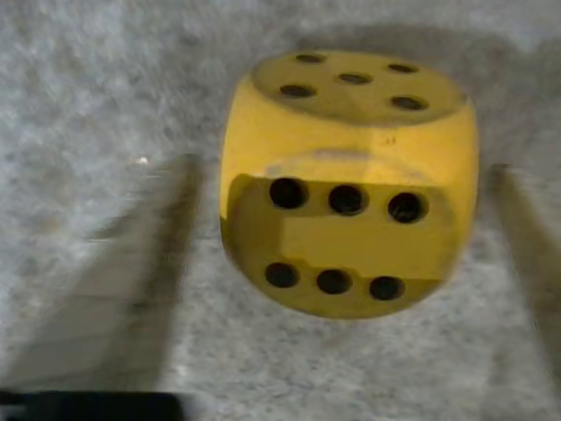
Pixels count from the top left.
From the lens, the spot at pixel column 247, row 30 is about 12.2 centimeters away.
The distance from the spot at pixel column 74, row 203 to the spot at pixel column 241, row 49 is 8.4 centimeters.
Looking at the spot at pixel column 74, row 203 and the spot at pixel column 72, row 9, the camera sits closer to the spot at pixel column 72, row 9.
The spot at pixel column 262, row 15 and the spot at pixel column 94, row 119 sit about 6.3 centimeters from each other.
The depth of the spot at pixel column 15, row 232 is 17.5 centimeters.
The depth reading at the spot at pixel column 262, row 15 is 11.9 centimeters.
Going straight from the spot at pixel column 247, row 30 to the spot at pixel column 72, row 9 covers 4.9 centimeters.
